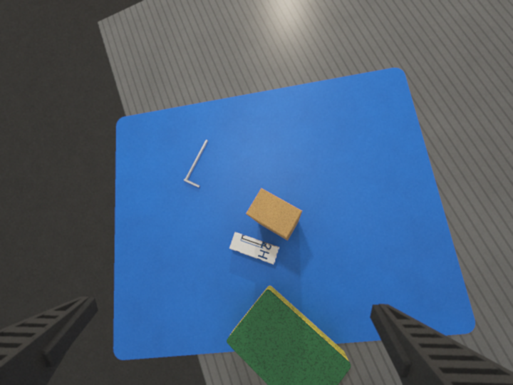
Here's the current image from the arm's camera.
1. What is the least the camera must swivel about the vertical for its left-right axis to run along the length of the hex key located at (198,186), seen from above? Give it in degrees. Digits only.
64
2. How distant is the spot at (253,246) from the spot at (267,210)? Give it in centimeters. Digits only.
8.8
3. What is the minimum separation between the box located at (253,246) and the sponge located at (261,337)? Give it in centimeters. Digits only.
2.6
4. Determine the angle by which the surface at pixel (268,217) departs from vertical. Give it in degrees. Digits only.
90
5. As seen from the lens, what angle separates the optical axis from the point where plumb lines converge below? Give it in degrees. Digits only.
14
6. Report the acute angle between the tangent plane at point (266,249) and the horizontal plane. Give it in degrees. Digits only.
0
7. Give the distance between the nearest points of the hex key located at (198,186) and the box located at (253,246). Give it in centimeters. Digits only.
8.0
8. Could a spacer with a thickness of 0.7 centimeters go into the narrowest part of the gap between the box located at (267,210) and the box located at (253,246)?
yep
